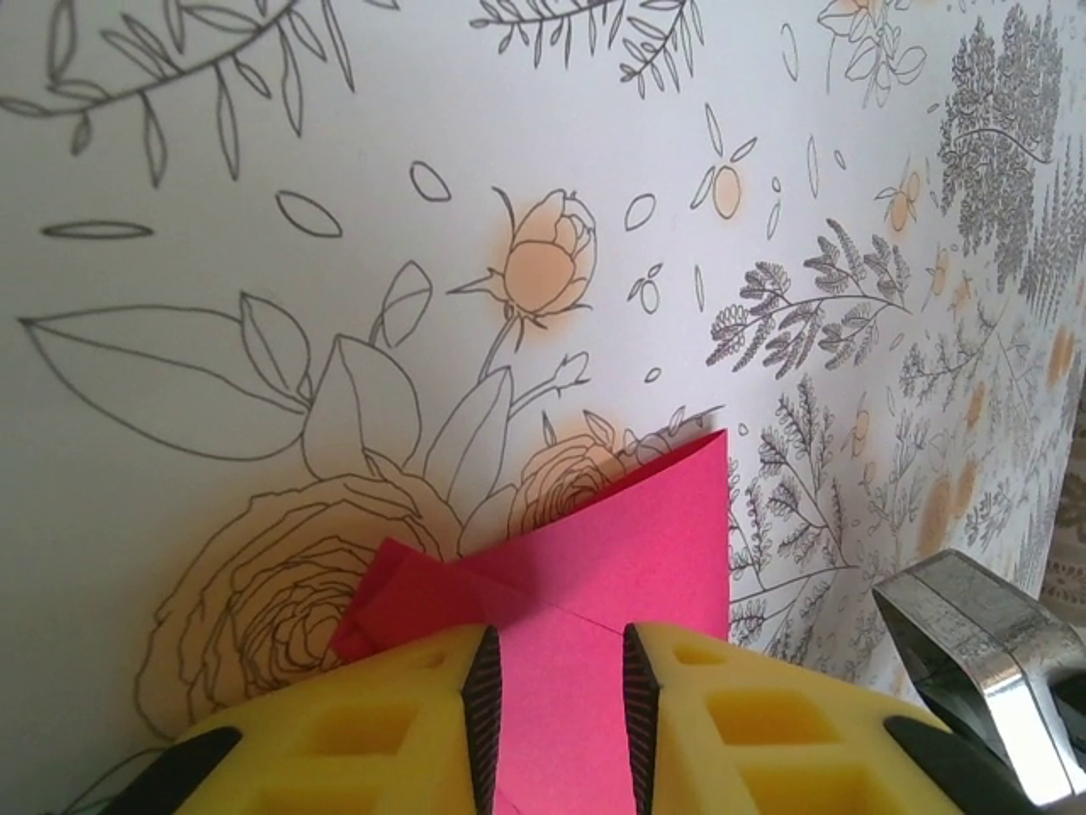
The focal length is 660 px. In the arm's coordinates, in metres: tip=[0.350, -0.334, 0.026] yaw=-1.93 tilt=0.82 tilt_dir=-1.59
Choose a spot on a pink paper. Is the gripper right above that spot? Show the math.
Pink paper: at (620, 561)
Where the gripper would land: (519, 628)
Gap right in the picture: about 0.022 m
Gap up in the picture: about 0.003 m
Picture right, in the arm's axes = (cos(yaw), sin(yaw)) = (cos(-1.93), sin(-1.93)) = (-0.352, -0.936)
Picture up, in the arm's axes = (-sin(yaw), cos(yaw)) = (0.936, -0.352)
Move = gap right * picture right + gap up * picture up = 0.022 * (-0.352, -0.936) + 0.003 * (0.936, -0.352) = (-0.005, -0.022) m
Target = tip + move = (0.350, -0.334) + (-0.005, -0.022) = (0.345, -0.356) m
Distance to move = sqrt((-0.005)^2 + (-0.022)^2) = 0.023 m
Lined up (within 0.02 m)? 0.023 >= 0.02, so no
